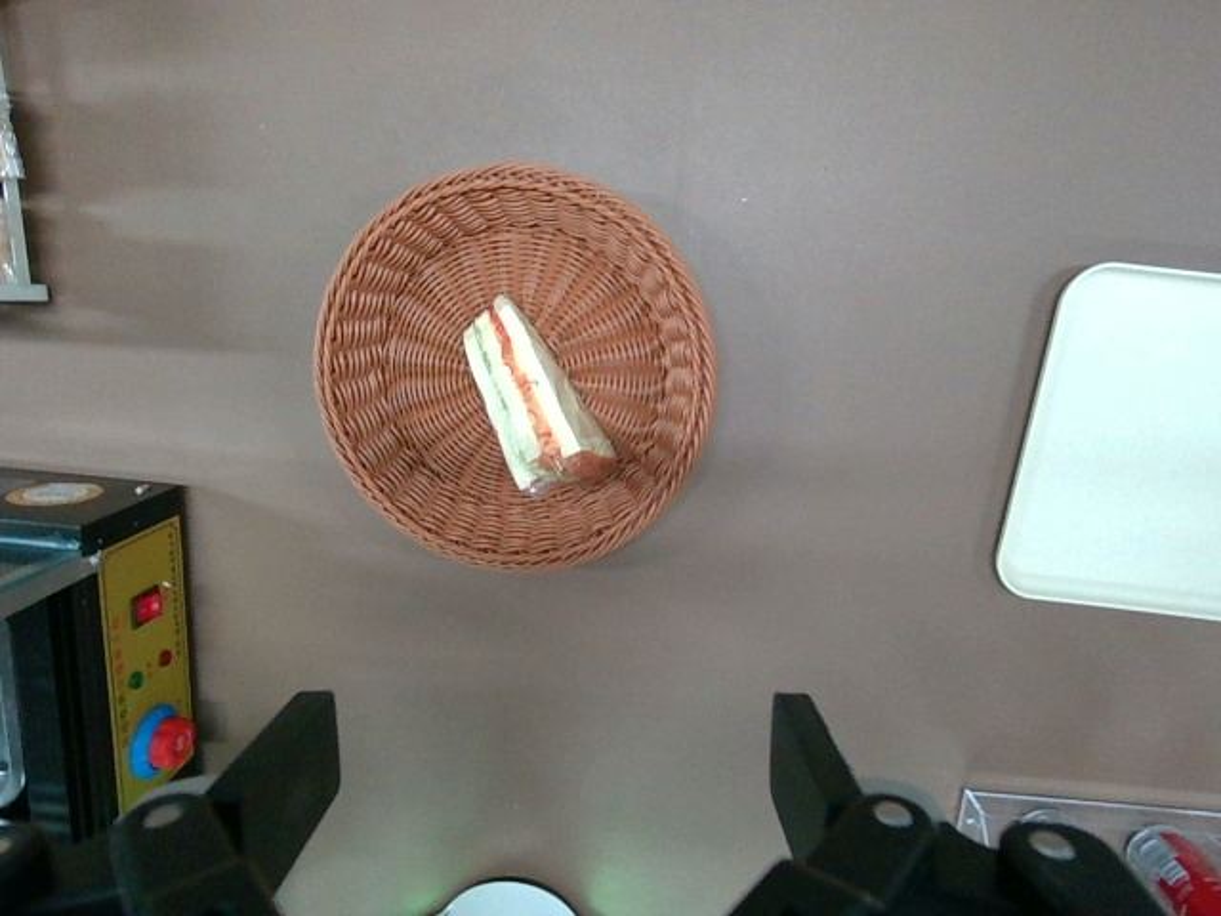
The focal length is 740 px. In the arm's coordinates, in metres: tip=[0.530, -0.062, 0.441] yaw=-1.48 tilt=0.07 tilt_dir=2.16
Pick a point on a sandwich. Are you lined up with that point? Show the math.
Sandwich: at (535, 397)
Where the gripper would land: (630, 426)
Error right in the image ≈ -0.060 m
Error up in the image ≈ 0.032 m
Image right, in the arm's axes = (cos(yaw), sin(yaw)) = (cos(-1.48), sin(-1.48)) = (0.091, -0.996)
Image up, in the arm's axes = (-sin(yaw), cos(yaw)) = (0.996, 0.091)
Move = error right × image right + error up × image up = -0.060 × (0.091, -0.996) + 0.032 × (0.996, 0.091) = (0.026, 0.063) m
Target = tip + move = (0.530, -0.062) + (0.026, 0.063) = (0.556, 0.001) m
Distance to move = √(0.026² + 0.063²) = 0.068 m
Lined up (within 0.02 m)? 0.068 ≥ 0.02, so no
